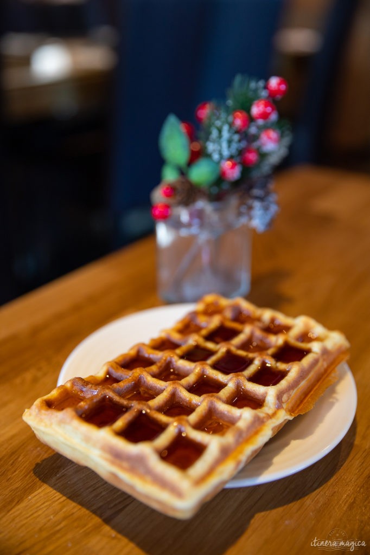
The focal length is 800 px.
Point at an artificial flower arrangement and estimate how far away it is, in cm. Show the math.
Location: (225, 152)
Opposite edges: (157, 220), (286, 90)
Size in pixels = √((286 - 157)² + (220 - 90)²) = 183 px
True size ≈ 13.6 cm
Distance = focal length · true size / size in pixels = 800 · 13.6 / 183 = 59.5 cm
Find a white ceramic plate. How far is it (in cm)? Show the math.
Location: (280, 447)
Opposite edges: (91, 334), (336, 443)
Size in pixels = √((336 - 91)² + (443 - 334)²) = 268 px
True size ≈ 16.6 cm
Distance = focal length · true size / size in pixels = 800 · 16.6 / 268 = 49.6 cm
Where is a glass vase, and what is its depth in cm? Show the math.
Location: (204, 251)
Opposite edges: (166, 301), (241, 203)
Size in pixels = √((241 - 166)² + (301 - 203)²) = 123 px
True size ≈ 9.9 cm
Distance = focal length · true size / size in pixels = 800 · 9.9 / 123 = 64.4 cm
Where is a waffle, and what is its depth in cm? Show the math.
Location: (190, 401)
Opposite edges: (63, 455), (343, 337)
Size in pixels = √((343 - 63)² + (455 - 337)²) = 304 px
True size ≈ 18.2 cm
Distance = focal length · true size / size in pixels = 800 · 18.2 / 304 = 47.9 cm
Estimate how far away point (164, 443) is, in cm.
44.2
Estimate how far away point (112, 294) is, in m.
0.660
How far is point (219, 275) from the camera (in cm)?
65.7
